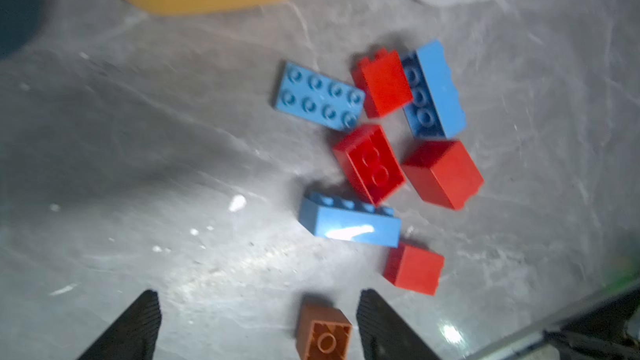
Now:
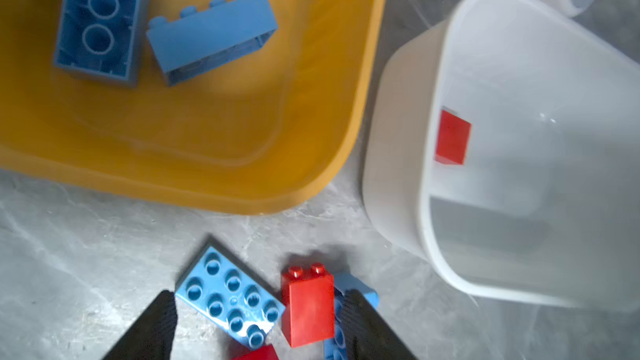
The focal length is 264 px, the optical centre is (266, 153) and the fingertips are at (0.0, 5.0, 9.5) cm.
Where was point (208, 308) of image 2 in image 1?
[304, 109]
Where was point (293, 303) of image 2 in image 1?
[370, 82]
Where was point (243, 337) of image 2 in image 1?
[340, 123]
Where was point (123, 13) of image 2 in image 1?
out of view
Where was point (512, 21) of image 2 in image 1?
out of view
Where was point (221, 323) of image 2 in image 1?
[318, 119]
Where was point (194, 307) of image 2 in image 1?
[294, 112]
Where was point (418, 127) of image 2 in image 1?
out of view
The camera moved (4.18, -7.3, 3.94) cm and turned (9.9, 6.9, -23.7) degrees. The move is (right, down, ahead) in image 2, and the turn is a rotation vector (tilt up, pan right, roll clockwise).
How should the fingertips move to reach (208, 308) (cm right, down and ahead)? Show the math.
Same point in image 1: (304, 109)
Lens distortion: small, but non-square pixels can throw off triangulation
Estimated depth ≈ 15.3 cm
Right of the camera ≈ -3.4 cm
Down from the camera ≈ 8.4 cm
From the fingertips = (right, down, depth) - fingertips = (-3.4, 8.4, 15.3) - (0.0, 5.0, 9.5) = (-3.4, 3.4, 5.8) cm
Is that point where the fingertips would close? no
